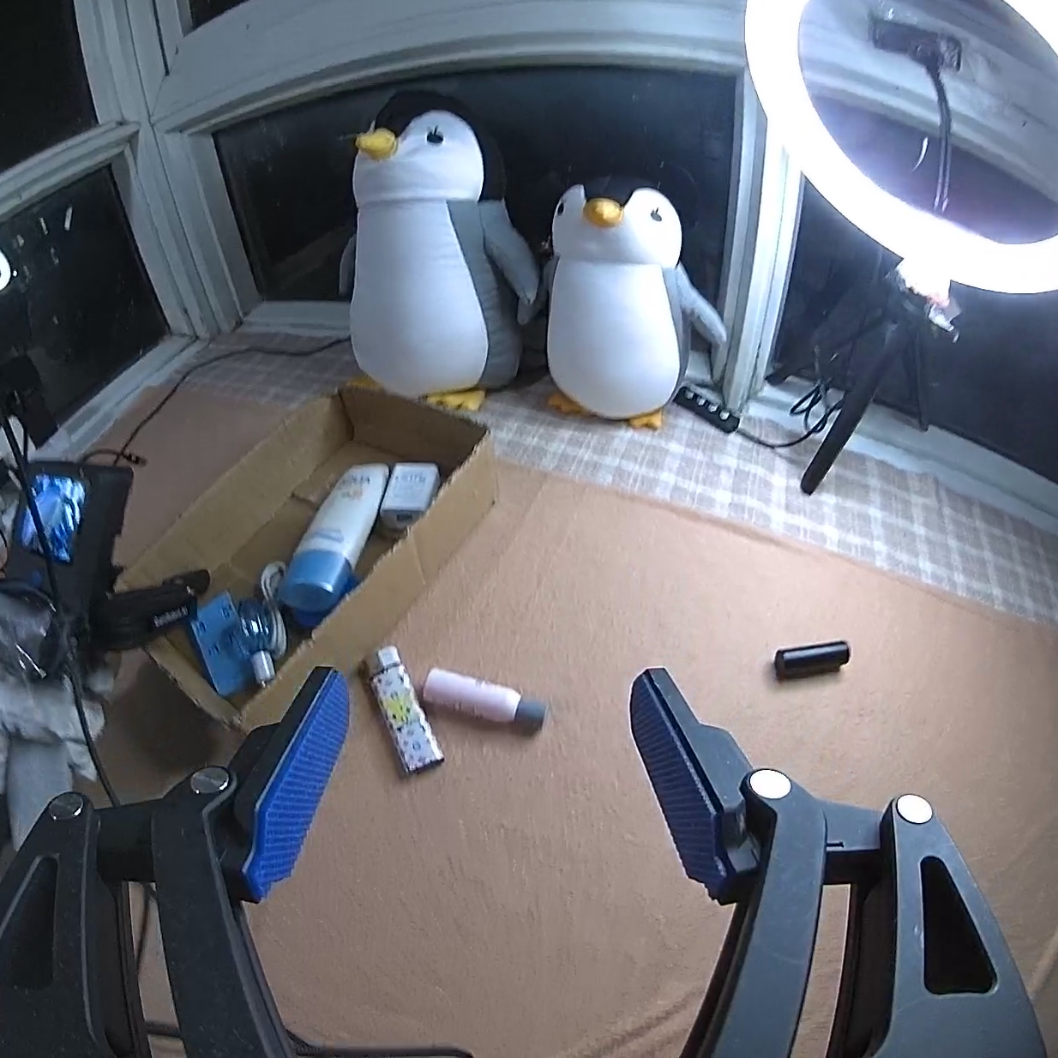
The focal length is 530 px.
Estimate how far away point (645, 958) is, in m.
0.20
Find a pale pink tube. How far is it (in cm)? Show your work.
Pixel: (444, 688)
Edge pixels: (422, 681), (544, 717)
Apparent size = sqrt((544 - 422)^2 + (717 - 681)^2) = 127 px
Real size ≈ 7.3 cm
Depth = focal length * real size / apparent size = 530 * 7.3 / 127 = 30.5 cm
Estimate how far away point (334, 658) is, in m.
0.29
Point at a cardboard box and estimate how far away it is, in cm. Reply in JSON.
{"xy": [249, 521], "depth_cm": 40.2}
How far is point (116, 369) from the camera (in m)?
0.61
